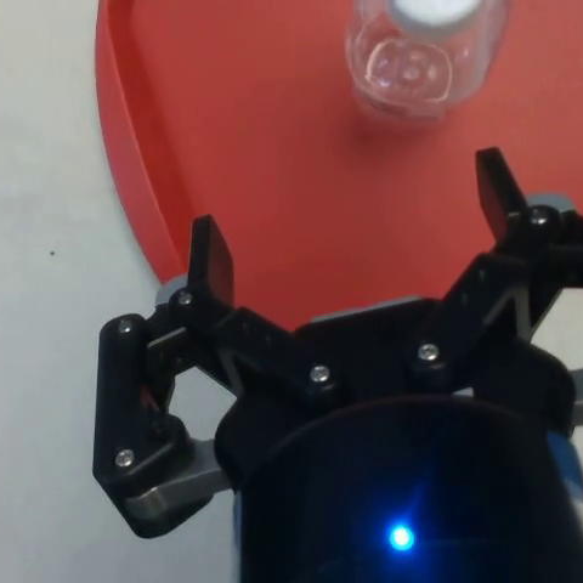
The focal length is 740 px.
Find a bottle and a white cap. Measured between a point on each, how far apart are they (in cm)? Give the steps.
Bottle: pixel (422, 55), depth ≈ 26.8 cm
White cap: pixel (428, 18), depth ≈ 22.9 cm
Offset in the image plane ≈ 0.7 cm
Depth offset = 26.8 - 22.9 = 3.9 cm
Total distance = √(offset in the image plane² + depth offset²) = √(0.7² + 3.9²) = 4.0 cm
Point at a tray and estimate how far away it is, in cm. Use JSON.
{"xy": [230, 118], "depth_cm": 46.9}
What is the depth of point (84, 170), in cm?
49.4
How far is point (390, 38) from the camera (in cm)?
26.3
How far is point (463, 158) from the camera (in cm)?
45.1
